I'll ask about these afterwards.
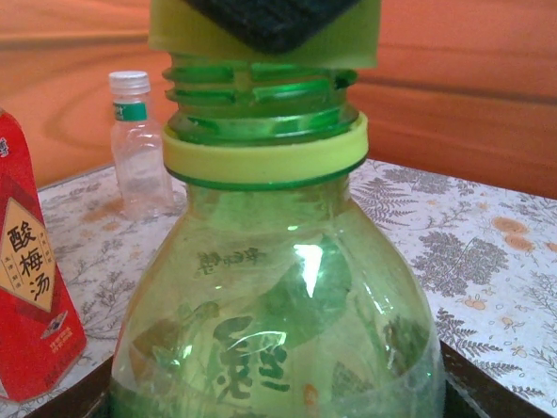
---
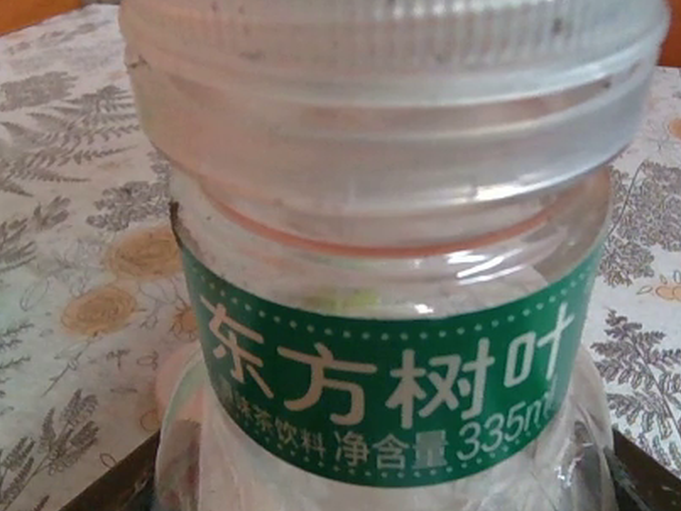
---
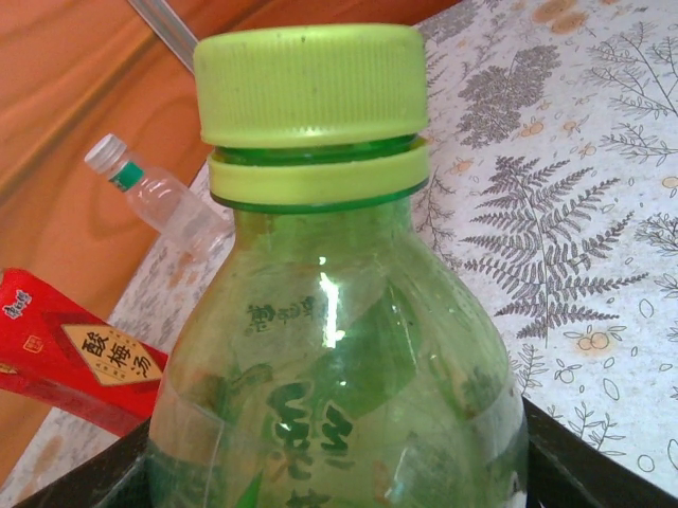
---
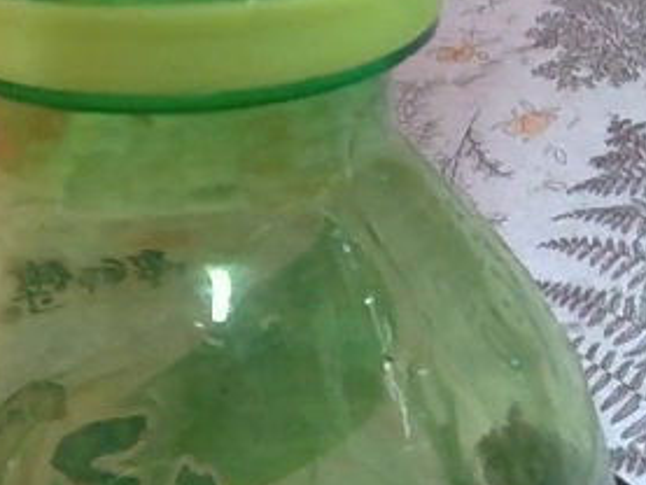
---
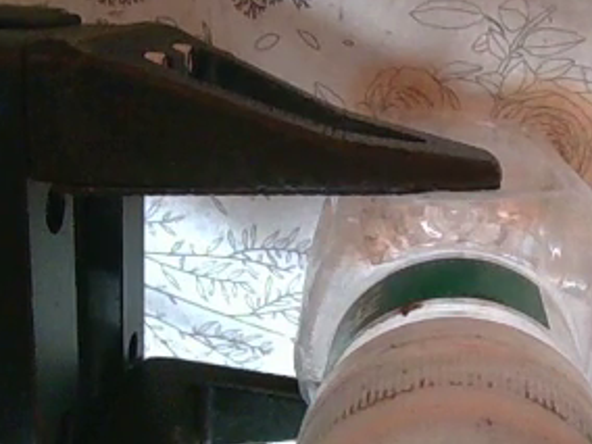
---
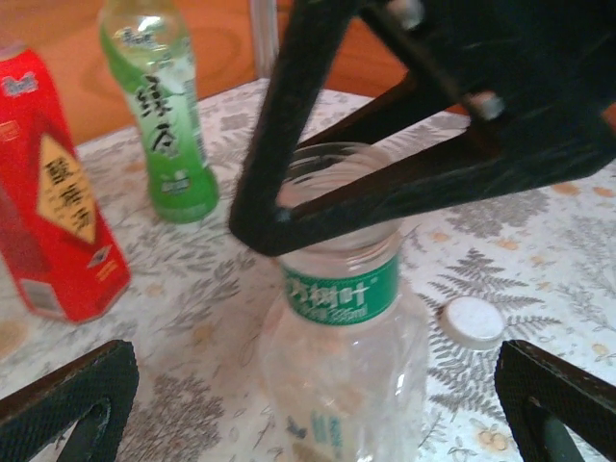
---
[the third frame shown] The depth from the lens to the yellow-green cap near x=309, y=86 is 5 centimeters.
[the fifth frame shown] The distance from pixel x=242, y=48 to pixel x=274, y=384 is 10 centimeters.
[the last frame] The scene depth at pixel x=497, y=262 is 31 centimeters.
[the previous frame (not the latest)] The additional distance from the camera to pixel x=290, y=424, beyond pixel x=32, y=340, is 5 centimeters.
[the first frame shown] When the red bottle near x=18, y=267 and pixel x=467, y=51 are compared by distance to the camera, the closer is the red bottle near x=18, y=267.
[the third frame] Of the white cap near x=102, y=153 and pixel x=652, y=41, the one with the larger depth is the white cap near x=102, y=153.
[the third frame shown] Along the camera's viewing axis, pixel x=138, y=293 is 55 centimeters out.
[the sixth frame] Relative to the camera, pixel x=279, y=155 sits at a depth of 8 centimeters.
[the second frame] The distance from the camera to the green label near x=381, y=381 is 6 centimeters.
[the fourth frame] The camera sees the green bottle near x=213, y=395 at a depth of 5 centimeters.
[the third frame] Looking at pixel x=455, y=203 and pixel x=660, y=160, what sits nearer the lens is pixel x=660, y=160.
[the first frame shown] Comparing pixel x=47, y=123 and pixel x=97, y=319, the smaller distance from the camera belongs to pixel x=97, y=319.
